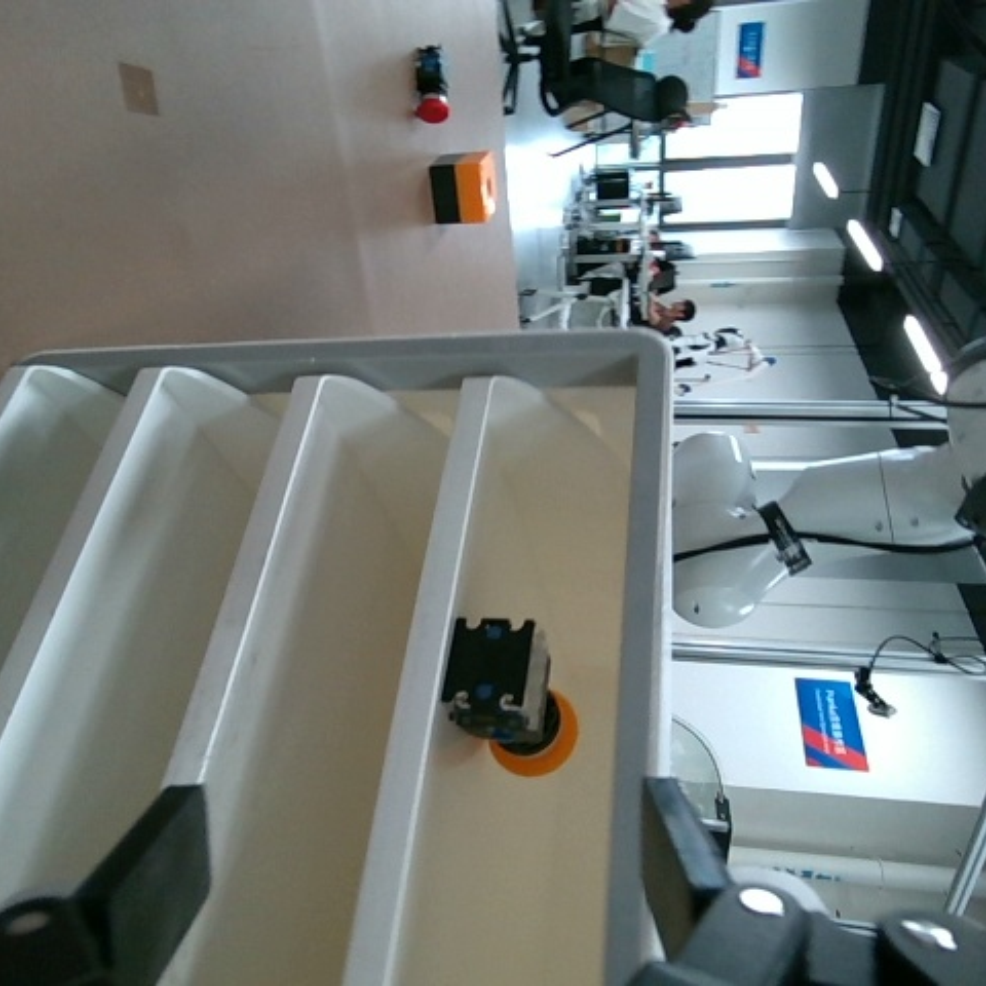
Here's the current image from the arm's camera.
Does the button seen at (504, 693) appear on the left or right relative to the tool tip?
right
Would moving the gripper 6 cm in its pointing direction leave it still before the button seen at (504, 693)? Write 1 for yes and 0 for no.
1
